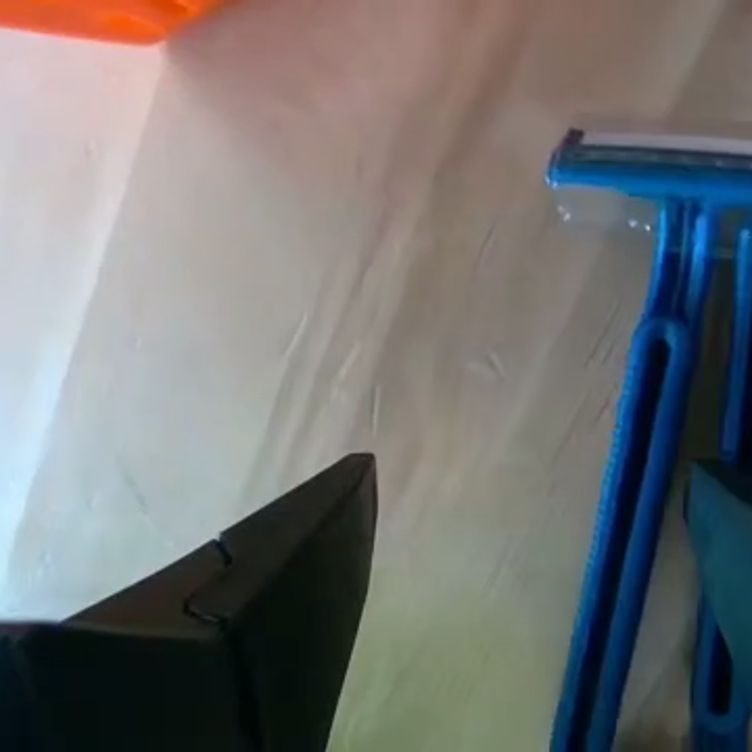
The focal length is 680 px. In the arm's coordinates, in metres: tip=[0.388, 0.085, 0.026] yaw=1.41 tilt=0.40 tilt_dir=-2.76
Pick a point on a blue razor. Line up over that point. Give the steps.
Blue razor: pixel (669, 395)
Where the gripper would land: (540, 488)
Error right in the picture: about 0.022 m
Error up in the picture: about 0.017 m
Picture right, in the arm's axes = (cos(yaw), sin(yaw)) = (cos(1.41), sin(1.41)) = (0.160, 0.987)
Picture up, in the arm's axes = (-sin(yaw), cos(yaw)) = (-0.987, 0.160)
Move = error right * picture right + error up * picture up = 0.022 * (0.160, 0.987) + 0.017 * (-0.987, 0.160) = (-0.013, 0.024) m
Goal = tip + move = (0.388, 0.085) + (-0.013, 0.024) = (0.375, 0.109) m
Distance to move = sqrt((-0.013)^2 + 0.024^2) = 0.027 m
Already lined up (within 0.02 m)? 0.027 >= 0.02, so no
